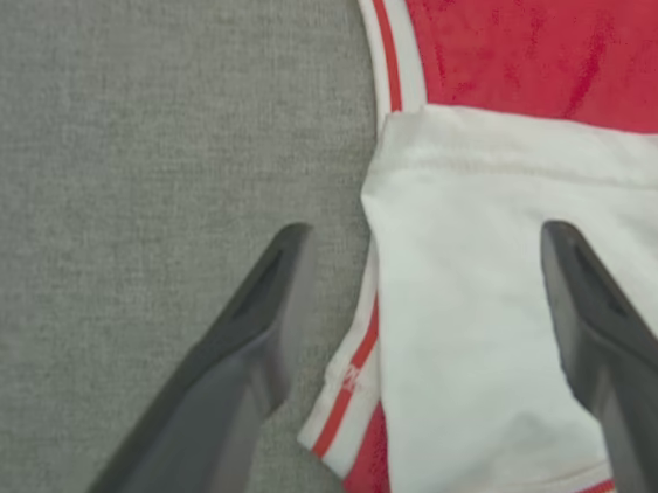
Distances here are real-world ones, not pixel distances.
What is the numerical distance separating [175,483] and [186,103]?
0.130 m

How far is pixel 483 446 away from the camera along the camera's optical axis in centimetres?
14.8

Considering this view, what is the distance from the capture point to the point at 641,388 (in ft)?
0.223

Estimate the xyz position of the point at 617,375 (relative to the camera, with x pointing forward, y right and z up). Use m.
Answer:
(0.071, 0.038, -0.017)

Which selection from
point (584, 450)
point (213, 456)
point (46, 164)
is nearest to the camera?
point (213, 456)

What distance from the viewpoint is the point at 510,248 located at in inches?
6.23

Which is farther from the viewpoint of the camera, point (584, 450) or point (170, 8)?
point (170, 8)

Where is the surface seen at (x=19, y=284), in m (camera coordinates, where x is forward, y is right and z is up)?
(0.164, -0.082, -0.010)

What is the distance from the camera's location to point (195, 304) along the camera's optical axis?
6.49 inches

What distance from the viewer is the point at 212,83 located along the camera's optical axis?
176 mm

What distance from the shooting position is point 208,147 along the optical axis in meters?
0.172

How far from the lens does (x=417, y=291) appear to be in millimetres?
155

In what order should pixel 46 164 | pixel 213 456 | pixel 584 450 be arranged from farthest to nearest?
pixel 46 164 > pixel 584 450 > pixel 213 456

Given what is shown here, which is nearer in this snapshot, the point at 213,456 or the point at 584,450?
the point at 213,456

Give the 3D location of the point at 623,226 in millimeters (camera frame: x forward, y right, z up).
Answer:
(162, 89, 6)

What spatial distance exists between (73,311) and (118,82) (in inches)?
2.65

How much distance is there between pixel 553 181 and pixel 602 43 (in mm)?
57

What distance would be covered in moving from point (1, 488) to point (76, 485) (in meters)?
0.018

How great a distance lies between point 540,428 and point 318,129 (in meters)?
0.106

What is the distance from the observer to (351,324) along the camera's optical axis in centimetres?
15.9

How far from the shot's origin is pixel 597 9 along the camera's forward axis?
0.181 metres

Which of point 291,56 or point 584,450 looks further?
point 291,56

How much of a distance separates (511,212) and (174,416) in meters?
0.116
